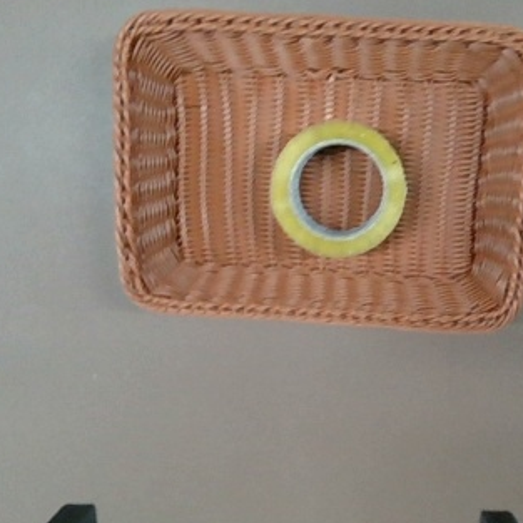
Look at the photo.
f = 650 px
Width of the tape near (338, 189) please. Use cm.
11.2cm
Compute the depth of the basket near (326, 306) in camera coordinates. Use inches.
22.1in
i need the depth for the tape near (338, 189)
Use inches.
23.1in
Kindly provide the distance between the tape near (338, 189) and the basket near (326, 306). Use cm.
10.9cm
